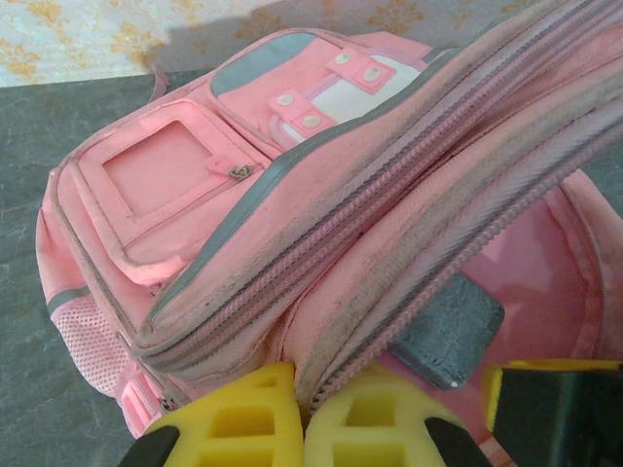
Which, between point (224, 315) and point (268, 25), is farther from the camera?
point (268, 25)

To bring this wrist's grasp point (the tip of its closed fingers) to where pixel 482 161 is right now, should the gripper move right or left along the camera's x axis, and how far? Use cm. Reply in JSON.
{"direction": "right", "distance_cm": 3.3}

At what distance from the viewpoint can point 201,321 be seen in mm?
88

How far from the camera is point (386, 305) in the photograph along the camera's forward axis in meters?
0.07

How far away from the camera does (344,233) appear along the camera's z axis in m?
0.08

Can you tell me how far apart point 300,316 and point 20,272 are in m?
0.37

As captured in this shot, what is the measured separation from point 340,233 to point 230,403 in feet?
0.13

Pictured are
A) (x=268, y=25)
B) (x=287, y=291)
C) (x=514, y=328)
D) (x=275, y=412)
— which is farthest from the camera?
(x=268, y=25)

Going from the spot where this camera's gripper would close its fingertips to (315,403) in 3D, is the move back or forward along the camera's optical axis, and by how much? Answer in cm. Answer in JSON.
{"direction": "back", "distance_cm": 2.5}

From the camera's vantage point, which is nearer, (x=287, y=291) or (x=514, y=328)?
(x=287, y=291)

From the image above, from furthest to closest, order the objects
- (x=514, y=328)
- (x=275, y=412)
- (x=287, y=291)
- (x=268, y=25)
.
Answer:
(x=268, y=25) > (x=514, y=328) > (x=287, y=291) > (x=275, y=412)

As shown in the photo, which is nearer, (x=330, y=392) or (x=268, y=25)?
(x=330, y=392)

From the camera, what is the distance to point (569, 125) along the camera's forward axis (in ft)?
0.23

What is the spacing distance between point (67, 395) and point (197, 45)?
1.208 ft

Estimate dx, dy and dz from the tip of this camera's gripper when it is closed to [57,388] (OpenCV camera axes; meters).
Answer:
(-0.198, 0.087, 0.206)

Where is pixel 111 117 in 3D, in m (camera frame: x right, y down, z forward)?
(-0.219, -0.131, 0.425)

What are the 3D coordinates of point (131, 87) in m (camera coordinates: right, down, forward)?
(-0.205, -0.173, 0.445)

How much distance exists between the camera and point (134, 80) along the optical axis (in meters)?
0.45

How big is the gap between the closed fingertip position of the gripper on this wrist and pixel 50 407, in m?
0.30

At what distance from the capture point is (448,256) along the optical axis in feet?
0.24

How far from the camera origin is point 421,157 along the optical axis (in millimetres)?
79

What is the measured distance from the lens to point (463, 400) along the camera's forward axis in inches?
8.60

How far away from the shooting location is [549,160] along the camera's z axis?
0.229 ft

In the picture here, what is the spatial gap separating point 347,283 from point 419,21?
1.412 feet

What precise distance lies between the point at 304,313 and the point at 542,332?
0.22 m

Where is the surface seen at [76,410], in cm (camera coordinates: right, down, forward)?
(-17.7, 13.5, 29.2)

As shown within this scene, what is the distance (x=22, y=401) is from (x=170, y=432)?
1.070 feet
